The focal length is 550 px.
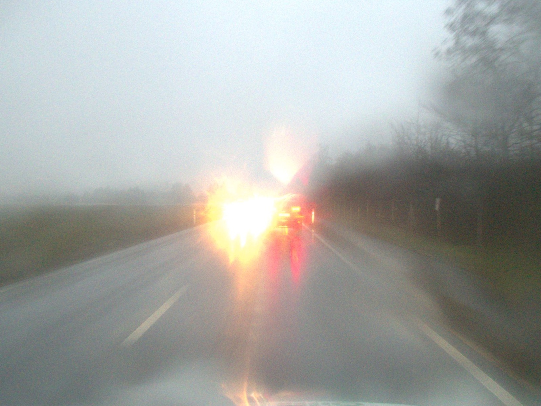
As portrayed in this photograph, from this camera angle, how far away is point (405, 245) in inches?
861

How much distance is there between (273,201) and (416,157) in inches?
268

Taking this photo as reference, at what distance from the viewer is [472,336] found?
21.3 ft

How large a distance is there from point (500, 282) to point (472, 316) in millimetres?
5652

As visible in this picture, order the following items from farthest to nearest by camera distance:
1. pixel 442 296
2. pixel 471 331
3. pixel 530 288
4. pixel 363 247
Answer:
pixel 363 247, pixel 530 288, pixel 442 296, pixel 471 331

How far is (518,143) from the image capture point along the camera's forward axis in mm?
15819

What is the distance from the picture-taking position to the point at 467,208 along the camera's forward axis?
21994mm

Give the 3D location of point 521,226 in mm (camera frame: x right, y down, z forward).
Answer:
(8357, 744, 17856)

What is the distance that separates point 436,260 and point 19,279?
459 inches

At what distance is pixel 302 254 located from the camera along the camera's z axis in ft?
83.3

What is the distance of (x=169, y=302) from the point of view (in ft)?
26.8

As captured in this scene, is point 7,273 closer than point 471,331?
No

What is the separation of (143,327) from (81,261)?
10204mm

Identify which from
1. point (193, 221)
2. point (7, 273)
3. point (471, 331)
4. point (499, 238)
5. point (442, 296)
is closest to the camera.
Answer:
point (471, 331)

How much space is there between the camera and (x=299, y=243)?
2527 centimetres

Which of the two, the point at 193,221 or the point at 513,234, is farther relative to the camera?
the point at 193,221

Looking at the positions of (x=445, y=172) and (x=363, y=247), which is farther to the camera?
(x=445, y=172)

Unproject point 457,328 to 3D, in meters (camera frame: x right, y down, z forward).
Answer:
(2.40, 1.54, 6.94)

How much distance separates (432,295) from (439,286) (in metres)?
1.92

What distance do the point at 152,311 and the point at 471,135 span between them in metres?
27.9

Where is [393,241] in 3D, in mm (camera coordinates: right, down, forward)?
(5470, 1614, 24128)

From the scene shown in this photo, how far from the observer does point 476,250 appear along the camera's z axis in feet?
61.9

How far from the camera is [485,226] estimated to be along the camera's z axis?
18.8m
